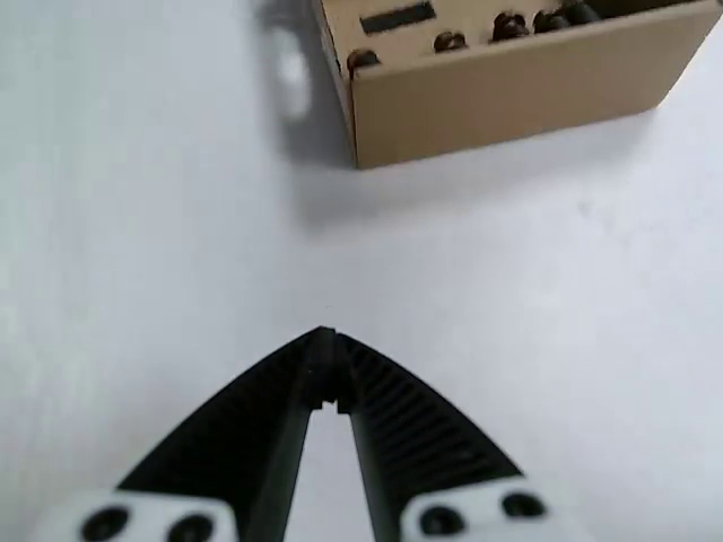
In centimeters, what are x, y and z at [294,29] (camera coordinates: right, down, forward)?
(-4.6, -16.3, 34.6)

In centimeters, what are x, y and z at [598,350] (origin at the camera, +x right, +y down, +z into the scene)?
(10.7, 3.6, 23.3)

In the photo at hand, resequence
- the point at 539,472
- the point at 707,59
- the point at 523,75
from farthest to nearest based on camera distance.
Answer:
the point at 707,59, the point at 523,75, the point at 539,472

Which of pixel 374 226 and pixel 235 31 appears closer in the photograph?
pixel 374 226

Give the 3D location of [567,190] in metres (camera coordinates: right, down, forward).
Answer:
(0.111, -0.044, 0.275)

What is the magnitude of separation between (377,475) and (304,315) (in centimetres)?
16.6

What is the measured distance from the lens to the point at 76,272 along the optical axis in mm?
268

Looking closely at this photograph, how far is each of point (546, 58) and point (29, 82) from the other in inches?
12.66

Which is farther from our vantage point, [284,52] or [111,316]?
[284,52]

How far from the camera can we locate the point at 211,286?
0.851ft

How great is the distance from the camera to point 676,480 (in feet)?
0.672

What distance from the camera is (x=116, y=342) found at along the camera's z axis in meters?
0.247

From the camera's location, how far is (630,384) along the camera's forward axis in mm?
225

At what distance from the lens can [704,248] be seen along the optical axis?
25.4cm

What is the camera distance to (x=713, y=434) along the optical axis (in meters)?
0.213

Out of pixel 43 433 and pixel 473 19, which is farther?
pixel 473 19

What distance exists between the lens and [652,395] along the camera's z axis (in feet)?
0.727

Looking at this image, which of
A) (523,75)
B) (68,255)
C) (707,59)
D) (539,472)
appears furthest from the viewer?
(707,59)

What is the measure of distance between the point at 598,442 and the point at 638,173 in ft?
0.490

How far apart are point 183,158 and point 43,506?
0.618 feet

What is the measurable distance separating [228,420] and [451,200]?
8.05 inches

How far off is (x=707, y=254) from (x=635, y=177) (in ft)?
0.177

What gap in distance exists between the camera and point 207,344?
0.802 ft
